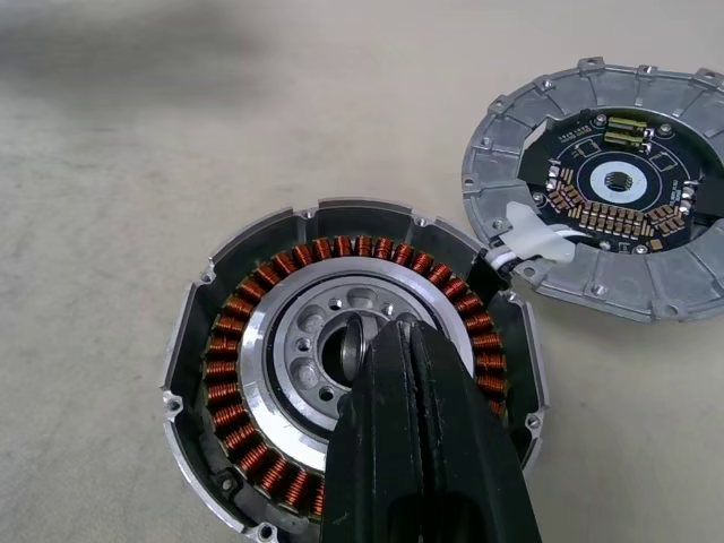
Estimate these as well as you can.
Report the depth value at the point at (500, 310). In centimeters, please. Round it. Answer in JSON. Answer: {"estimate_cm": 12}
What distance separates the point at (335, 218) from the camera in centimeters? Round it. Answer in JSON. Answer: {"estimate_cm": 13}
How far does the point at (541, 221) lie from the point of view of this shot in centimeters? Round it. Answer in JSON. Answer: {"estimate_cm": 13}
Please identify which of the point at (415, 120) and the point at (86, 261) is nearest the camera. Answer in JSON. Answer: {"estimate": "point at (86, 261)"}
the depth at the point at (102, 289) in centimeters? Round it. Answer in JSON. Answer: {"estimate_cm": 14}
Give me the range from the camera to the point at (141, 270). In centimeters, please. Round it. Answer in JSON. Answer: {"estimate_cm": 15}
